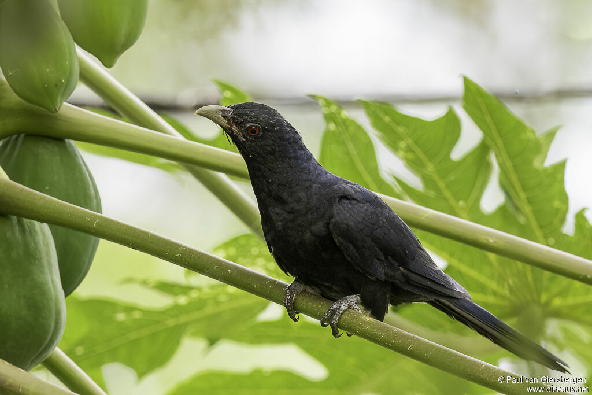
Q: So is the black bird located at 346,236 further from the camera than 20in, would you say? Format: JSON
A: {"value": true}
Q: Camera distance of the green stem located at 162,126? I need it in inches. Format: JSON
A: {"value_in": 33.2}
Q: How far away does point 198,264 sit from the point where this was shot? I need it in inches. Format: JSON
A: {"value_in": 26.7}
Q: Please tell me whether point 36,181 or point 247,251 is farther from the camera. Format: JSON
A: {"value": "point 247,251"}
Q: Let me know whether point 241,335 is farther from the camera than 19in. Format: JSON
A: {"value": true}
Q: how far is point 198,264 from the green stem located at 162,126 in real life
I need it in inches. Format: JSON
A: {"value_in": 8.0}
Q: Please compute the straight-line distance between point 36,181 and the black bird located at 346,236. I need it in inches. Format: JSON
A: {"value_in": 10.8}
